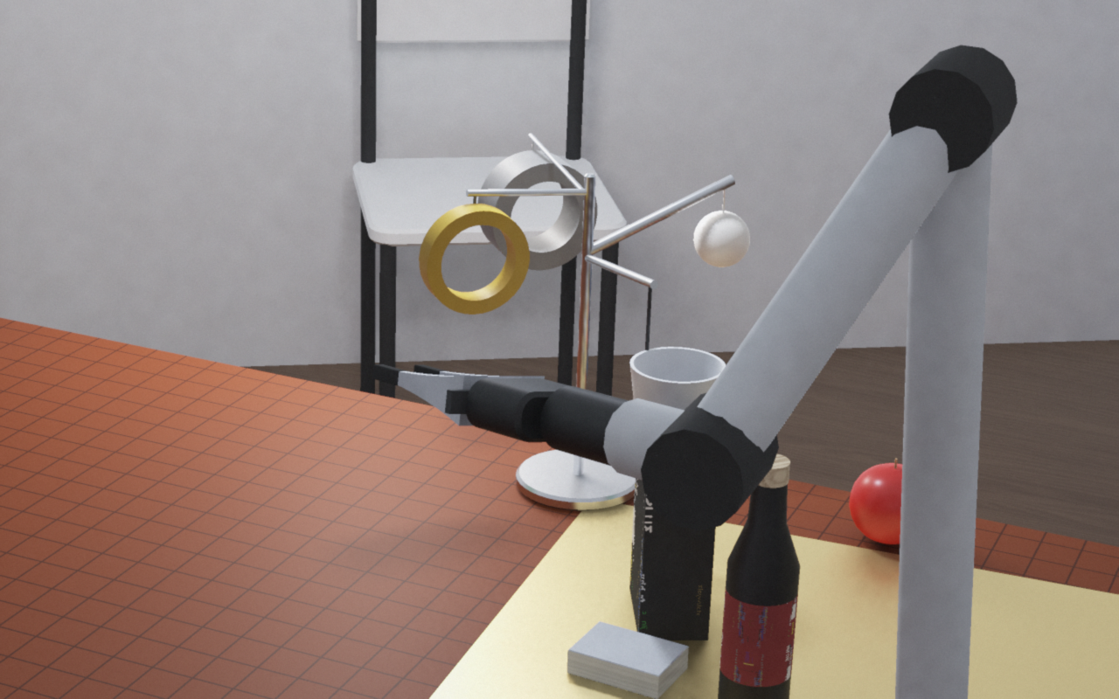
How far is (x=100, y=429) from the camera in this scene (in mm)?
2359

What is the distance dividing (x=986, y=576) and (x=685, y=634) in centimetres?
32.9

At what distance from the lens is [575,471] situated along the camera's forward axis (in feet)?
7.403

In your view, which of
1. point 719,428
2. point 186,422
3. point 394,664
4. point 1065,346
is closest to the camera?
point 719,428

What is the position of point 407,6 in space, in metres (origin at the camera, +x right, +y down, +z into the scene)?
(-0.271, -0.612, 3.939)

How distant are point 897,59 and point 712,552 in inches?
99.50

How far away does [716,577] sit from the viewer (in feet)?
6.850

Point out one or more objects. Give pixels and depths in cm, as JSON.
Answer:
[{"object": "ball", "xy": [721, 238], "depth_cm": 220.1}]

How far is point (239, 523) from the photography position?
2.160 meters

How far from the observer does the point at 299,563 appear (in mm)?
2087

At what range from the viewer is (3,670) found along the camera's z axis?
188.3 cm

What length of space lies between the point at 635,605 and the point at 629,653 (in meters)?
0.108

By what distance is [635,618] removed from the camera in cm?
200.1

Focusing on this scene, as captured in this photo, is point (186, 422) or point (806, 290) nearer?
point (806, 290)

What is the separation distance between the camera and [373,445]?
92.34 inches

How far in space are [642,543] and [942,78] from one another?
28.94 inches

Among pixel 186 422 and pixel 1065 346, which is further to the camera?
pixel 1065 346

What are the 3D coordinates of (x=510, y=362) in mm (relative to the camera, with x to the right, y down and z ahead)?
(-96, 25, 4375)
